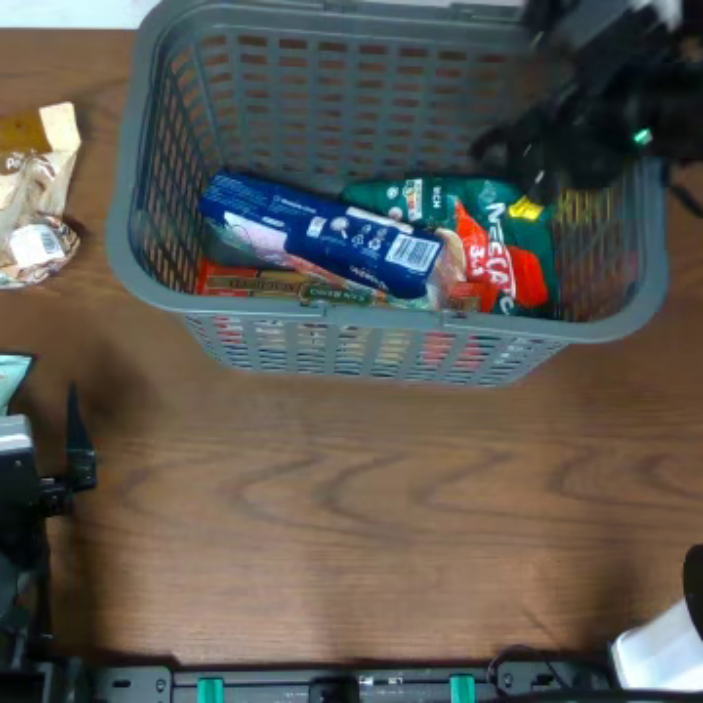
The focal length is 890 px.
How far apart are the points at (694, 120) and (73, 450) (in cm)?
49.8
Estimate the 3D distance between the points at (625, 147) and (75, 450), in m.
0.457
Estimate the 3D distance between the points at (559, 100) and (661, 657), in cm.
38.2
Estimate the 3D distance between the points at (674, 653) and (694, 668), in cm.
2.4
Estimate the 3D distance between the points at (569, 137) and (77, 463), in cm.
44.5
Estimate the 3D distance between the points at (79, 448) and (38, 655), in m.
0.165
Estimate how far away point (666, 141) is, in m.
0.494
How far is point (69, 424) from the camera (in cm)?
72.3
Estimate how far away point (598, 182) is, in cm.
55.8
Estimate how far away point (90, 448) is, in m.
0.707
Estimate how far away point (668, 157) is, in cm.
51.1
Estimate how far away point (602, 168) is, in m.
0.557
